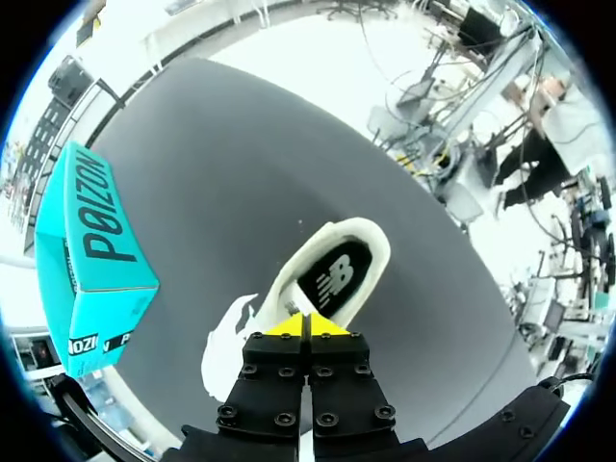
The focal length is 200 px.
Estimate the true distance between the dark insole seen at (332, 279) and the spot at (226, 179).
Answer: 21cm
Give the depth of the spot at (226, 179) relative to the camera.
Answer: 28cm
Taking 41cm as the threshold, is the dark insole seen at (332, 279) beyond it from the camera?
Answer: No
What distance is the spot at (320, 125) from the camera at?
Answer: 30cm
What depth would a depth sensor at the camera report for the spot at (264, 95)?
Answer: 31cm
What's the camera depth reading for the spot at (192, 378)?
Answer: 23cm
